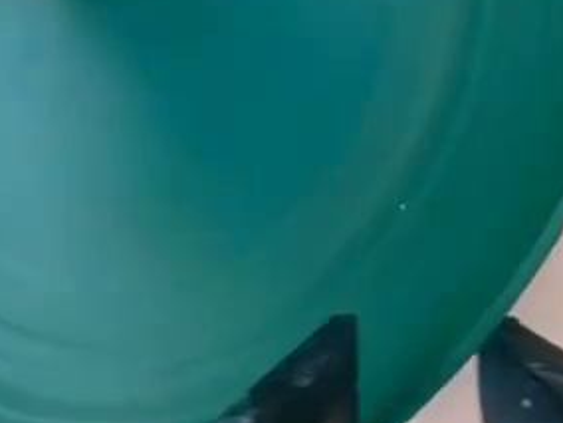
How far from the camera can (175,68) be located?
0.549ft

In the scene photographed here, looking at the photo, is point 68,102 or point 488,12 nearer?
point 488,12

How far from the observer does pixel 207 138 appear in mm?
161

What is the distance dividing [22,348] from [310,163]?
8.6 centimetres

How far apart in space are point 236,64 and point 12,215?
0.072 metres

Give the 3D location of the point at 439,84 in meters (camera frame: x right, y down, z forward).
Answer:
(0.035, -0.028, 0.138)

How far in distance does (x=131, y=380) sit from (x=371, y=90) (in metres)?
0.088

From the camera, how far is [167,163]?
0.164 meters

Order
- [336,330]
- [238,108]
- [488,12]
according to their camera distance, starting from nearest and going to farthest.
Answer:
1. [336,330]
2. [488,12]
3. [238,108]

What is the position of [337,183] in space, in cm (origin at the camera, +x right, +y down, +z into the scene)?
(1.3, -0.6, 14.6)

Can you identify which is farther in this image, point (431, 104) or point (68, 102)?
point (68, 102)

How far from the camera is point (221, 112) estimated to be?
16.1 cm

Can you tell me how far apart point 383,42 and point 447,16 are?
15 millimetres

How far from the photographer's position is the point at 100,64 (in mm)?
176

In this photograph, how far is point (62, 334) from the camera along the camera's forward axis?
0.543ft

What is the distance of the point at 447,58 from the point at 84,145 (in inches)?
3.74

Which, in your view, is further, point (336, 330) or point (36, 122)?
point (36, 122)

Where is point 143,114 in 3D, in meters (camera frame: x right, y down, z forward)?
(-0.034, -0.025, 0.169)

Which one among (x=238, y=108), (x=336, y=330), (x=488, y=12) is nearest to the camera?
(x=336, y=330)

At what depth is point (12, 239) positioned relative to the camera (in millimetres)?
176

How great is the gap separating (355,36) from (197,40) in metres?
0.042

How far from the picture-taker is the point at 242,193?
0.156 m

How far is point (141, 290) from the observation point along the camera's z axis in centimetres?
16.0
